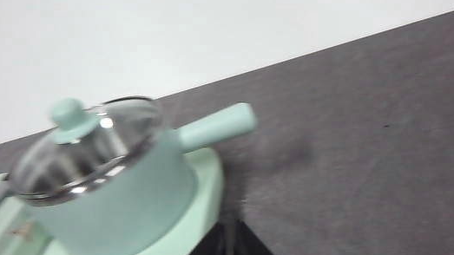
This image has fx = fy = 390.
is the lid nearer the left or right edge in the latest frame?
left
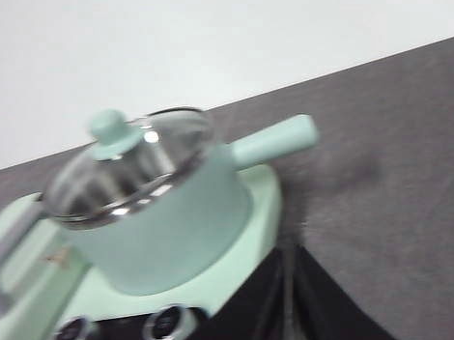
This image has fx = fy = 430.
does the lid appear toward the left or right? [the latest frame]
left
